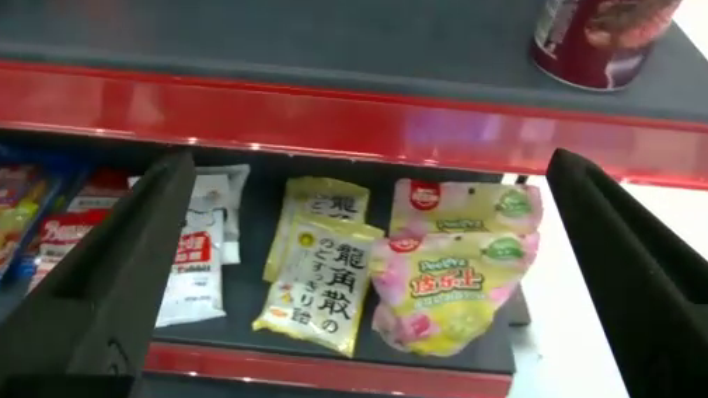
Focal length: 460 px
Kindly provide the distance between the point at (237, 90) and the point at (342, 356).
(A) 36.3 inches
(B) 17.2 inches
(B) 17.2 inches
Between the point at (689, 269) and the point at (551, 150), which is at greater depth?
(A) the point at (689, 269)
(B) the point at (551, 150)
(B) the point at (551, 150)
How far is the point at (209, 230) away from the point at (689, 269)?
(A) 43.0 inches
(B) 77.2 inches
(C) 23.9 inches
(C) 23.9 inches
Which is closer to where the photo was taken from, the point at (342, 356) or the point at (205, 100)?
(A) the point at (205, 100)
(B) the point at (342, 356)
(A) the point at (205, 100)
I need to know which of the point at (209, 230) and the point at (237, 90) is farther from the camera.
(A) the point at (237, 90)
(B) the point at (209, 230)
(B) the point at (209, 230)
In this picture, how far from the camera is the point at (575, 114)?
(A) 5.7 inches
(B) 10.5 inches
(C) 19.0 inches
(B) 10.5 inches
